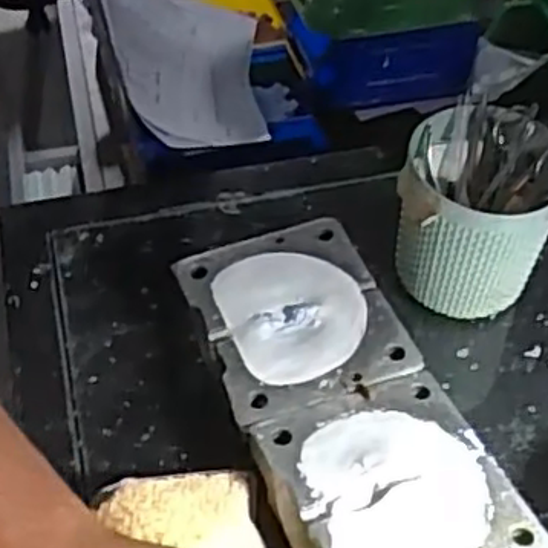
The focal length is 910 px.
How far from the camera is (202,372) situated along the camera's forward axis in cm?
56.8

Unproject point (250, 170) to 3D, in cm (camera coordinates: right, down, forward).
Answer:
(-1.8, -7.8, 68.5)

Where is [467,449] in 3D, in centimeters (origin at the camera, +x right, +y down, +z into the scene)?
(10.5, 9.5, 49.8)

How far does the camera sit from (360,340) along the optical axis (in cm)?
54.0

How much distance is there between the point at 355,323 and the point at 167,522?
0.165 m

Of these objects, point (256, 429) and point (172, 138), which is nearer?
point (256, 429)

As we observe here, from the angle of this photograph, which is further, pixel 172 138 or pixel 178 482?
pixel 172 138

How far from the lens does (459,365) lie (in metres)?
0.583

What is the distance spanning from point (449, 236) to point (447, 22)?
35.9cm

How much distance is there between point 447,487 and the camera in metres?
0.477

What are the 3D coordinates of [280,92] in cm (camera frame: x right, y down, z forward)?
(0.6, -16.2, 80.5)

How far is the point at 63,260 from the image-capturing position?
2.045 ft

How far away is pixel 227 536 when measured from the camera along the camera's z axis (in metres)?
0.468

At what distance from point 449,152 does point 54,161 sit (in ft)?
2.522

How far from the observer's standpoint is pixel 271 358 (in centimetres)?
53.5

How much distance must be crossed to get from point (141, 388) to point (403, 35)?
445mm

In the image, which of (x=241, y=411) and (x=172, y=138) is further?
(x=172, y=138)

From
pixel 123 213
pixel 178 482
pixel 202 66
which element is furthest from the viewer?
pixel 202 66

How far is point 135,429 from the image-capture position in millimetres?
546

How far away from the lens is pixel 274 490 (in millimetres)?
479

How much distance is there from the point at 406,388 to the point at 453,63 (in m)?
0.436

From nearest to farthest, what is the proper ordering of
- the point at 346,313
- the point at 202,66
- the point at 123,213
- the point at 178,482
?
the point at 178,482
the point at 346,313
the point at 123,213
the point at 202,66

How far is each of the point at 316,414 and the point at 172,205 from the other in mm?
221
